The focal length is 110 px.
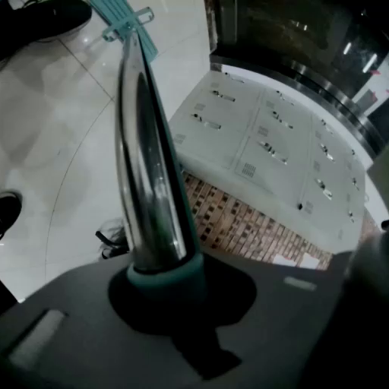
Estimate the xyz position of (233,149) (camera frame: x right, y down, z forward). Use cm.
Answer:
(21.7, -24.4, 60.0)

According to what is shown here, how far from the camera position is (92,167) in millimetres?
329

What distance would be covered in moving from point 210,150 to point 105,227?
0.725 metres

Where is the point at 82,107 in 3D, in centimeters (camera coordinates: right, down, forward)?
(-33.0, -27.5, 19.6)

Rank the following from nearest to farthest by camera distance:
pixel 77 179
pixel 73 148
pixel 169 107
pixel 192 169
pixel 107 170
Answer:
pixel 73 148 < pixel 77 179 < pixel 107 170 < pixel 169 107 < pixel 192 169

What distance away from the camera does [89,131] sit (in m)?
0.260

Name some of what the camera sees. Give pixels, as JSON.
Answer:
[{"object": "shiny metal pole", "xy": [149, 167]}, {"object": "teal collar", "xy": [164, 275]}]

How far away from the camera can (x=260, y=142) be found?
0.602 meters

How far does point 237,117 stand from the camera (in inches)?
24.82

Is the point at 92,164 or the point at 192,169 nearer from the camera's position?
the point at 92,164

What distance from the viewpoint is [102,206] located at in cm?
44.8

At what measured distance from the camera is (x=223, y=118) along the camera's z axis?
63.1cm

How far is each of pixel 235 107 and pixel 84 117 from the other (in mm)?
822

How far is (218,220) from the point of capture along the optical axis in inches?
36.81

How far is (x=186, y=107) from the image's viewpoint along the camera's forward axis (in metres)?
0.651

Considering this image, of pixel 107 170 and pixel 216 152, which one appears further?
pixel 216 152

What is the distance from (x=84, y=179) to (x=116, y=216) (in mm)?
311

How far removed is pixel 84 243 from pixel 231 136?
0.992m
